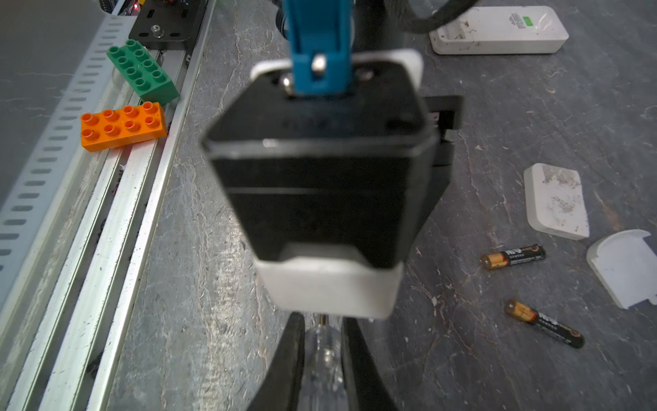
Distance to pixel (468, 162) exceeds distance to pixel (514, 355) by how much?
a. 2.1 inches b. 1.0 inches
a
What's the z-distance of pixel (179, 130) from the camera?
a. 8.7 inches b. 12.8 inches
a
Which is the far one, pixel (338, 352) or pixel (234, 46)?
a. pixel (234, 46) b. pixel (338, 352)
a
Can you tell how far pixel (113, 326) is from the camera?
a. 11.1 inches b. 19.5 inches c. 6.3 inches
c
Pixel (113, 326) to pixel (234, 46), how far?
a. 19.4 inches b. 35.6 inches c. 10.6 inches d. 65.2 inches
c
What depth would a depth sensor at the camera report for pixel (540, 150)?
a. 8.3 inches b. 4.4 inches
a
